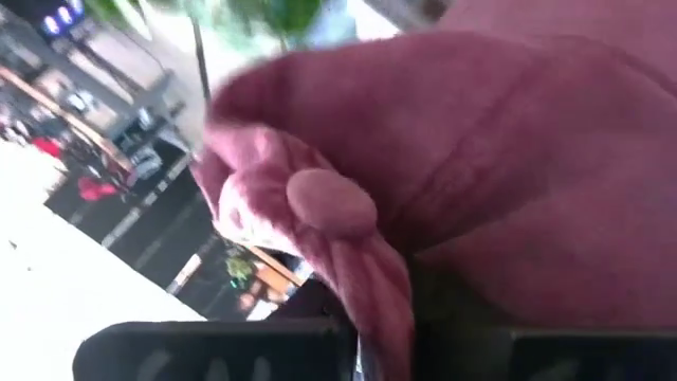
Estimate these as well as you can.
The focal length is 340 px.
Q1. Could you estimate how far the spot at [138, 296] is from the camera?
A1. 3.52 metres

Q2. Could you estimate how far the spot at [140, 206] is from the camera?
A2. 3.62 metres

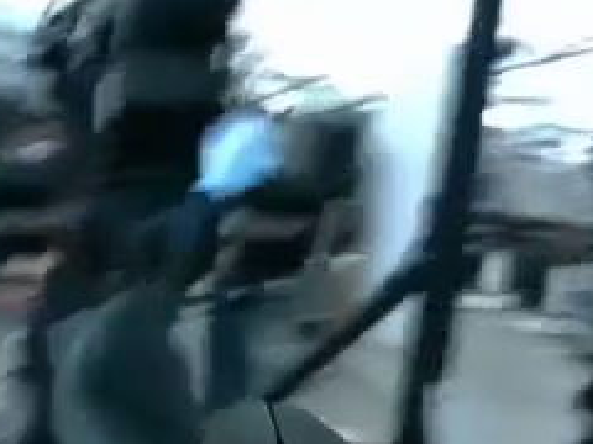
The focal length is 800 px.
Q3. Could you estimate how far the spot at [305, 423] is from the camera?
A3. 0.10 metres

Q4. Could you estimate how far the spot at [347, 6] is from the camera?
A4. 3.98 metres

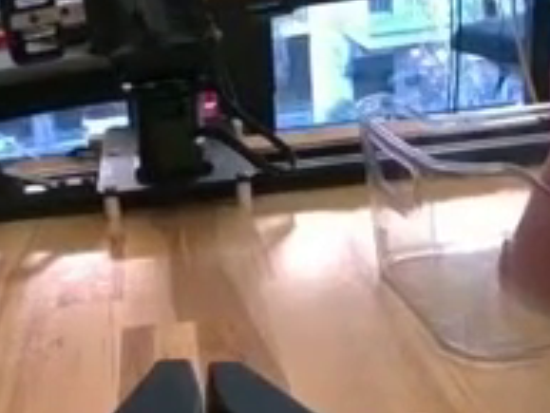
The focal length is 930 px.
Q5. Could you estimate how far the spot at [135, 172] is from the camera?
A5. 0.77 metres

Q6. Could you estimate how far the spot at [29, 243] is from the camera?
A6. 0.70 metres

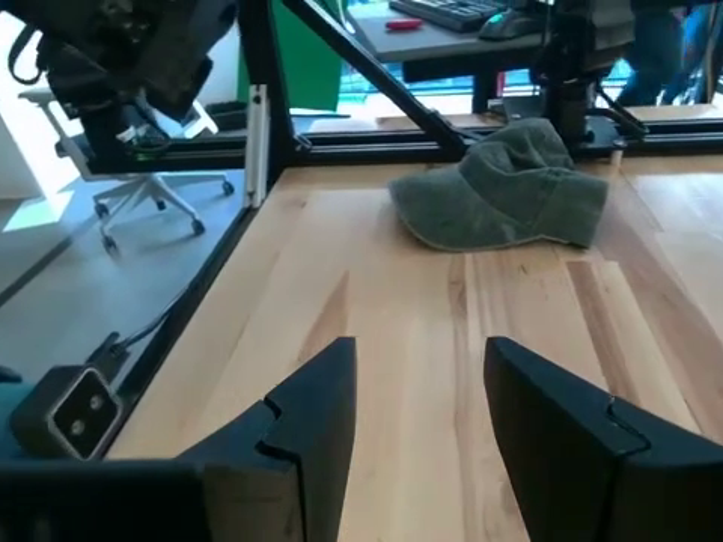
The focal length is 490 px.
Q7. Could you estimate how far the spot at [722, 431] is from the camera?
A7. 0.28 metres

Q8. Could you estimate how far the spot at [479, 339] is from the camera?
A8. 0.36 metres

